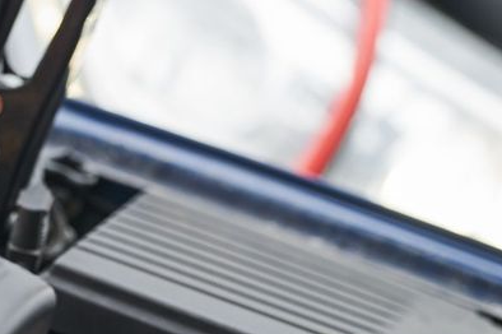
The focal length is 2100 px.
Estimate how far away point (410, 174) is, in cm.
131.6
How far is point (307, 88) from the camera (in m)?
1.359
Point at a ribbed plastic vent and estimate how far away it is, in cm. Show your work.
Location: (249, 267)
Opposite edges: (103, 223), (400, 312)
Size in the image = √((400 - 103)² + (312 - 223)²) = 310 px
Actual size ≈ 14.2 cm
Distance = focal length × actual size / size in the image = 2100 × 14.2 / 310 = 96.2 cm
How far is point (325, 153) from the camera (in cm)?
131.5
